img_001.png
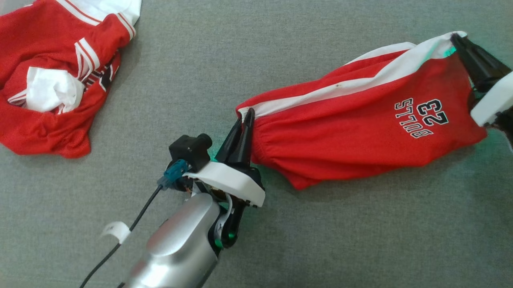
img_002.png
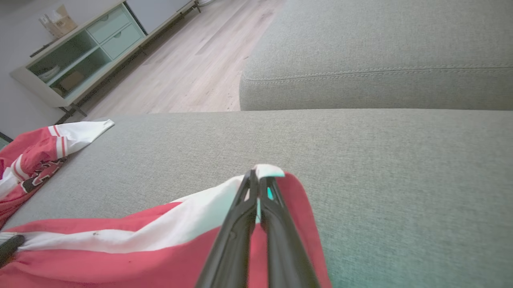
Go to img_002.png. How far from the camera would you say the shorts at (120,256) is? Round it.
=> 14 cm
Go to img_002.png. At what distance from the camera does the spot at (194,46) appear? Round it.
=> 175 cm
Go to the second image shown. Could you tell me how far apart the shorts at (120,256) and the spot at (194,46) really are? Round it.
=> 199 cm
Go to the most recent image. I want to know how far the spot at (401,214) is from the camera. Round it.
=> 14 cm
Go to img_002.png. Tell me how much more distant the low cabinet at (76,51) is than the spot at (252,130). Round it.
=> 138 cm
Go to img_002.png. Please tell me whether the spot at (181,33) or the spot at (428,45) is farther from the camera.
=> The spot at (181,33)
